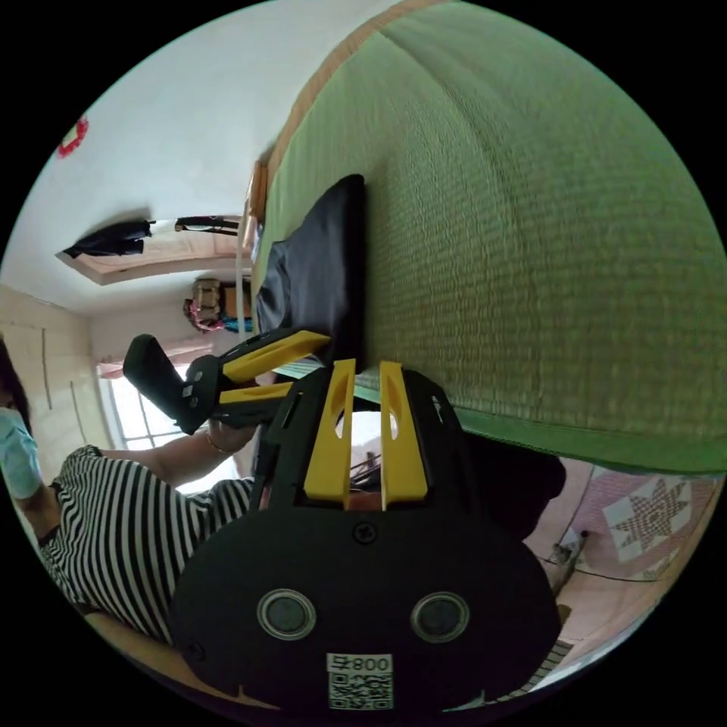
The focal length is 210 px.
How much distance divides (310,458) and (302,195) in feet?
1.51

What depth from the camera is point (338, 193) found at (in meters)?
0.17

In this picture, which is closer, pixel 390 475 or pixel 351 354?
pixel 390 475

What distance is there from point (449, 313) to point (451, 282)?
0.02 m

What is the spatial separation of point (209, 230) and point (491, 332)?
64.13 inches

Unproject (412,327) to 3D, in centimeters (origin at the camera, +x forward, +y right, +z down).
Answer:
(14.9, 3.4, -3.2)

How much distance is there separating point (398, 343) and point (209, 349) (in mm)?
3110

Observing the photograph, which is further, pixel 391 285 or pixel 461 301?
pixel 391 285

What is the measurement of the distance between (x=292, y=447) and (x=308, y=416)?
0.049 feet

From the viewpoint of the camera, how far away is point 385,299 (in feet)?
0.56

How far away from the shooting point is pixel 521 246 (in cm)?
7.7

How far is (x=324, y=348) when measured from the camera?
0.20m

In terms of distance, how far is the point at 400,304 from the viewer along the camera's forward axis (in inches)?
6.17

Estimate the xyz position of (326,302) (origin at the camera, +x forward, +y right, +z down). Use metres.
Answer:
(0.229, -0.045, -0.078)

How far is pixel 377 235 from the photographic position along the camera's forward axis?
16.7 centimetres

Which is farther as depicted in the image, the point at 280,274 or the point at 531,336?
the point at 280,274

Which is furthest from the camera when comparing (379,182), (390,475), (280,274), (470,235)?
(280,274)

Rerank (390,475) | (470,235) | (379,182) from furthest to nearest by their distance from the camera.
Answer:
(379,182), (470,235), (390,475)

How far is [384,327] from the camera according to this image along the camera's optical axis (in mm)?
176

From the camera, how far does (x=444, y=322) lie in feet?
0.41

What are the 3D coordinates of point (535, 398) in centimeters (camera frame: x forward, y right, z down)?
(8.3, 8.2, 1.3)

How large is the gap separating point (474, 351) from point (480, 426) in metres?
0.04

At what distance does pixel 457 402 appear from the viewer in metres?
0.12
